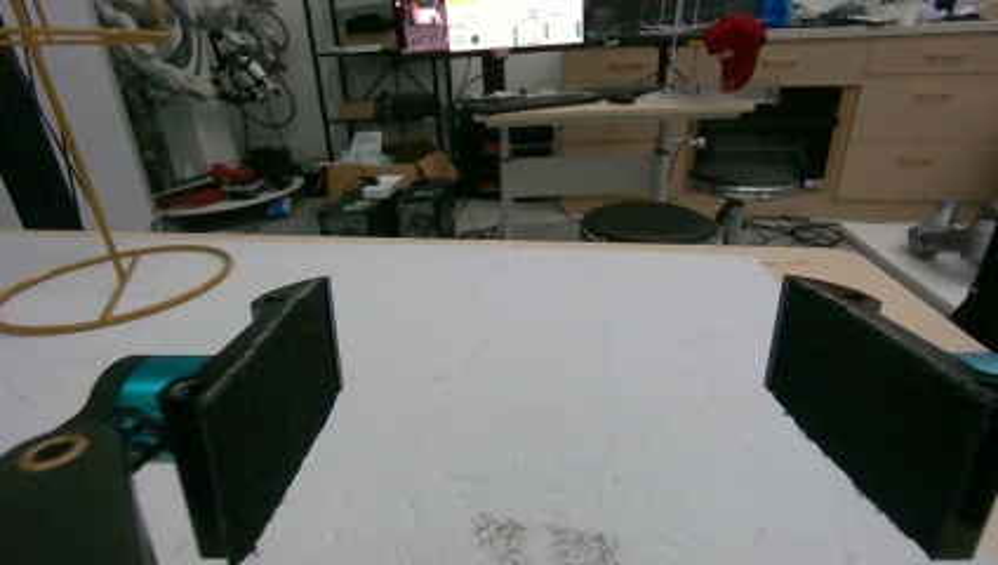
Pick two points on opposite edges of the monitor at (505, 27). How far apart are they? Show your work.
Real size ≈ 59.1 cm
Opposite edges: (398, 27), (582, 27)
Apparent size = 582 - 398 = 184 px
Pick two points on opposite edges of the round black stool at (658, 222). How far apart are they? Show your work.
Real size ≈ 29.8 cm
Opposite edges: (582, 220), (714, 225)
Apparent size = sqrt((714 - 582)^2 + (225 - 220)^2) = 132 px
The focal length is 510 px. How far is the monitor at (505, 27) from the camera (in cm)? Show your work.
Distance from the camera = focal length * real size / apparent size = 510 * 59.1 / 184 = 163.8 cm
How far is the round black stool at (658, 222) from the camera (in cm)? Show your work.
Distance from the camera = focal length * real size / apparent size = 510 * 29.8 / 132 = 115.1 cm
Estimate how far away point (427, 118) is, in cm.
302.3
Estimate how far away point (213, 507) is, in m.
0.061
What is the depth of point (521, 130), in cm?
264.2
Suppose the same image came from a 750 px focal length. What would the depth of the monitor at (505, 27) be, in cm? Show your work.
Distance from the camera = focal length * real size / apparent size = 750 * 59.1 / 184 = 240.9 cm
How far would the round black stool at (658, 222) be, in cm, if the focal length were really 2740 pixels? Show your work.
Distance from the camera = focal length * real size / apparent size = 2740 * 29.8 / 132 = 618.6 cm
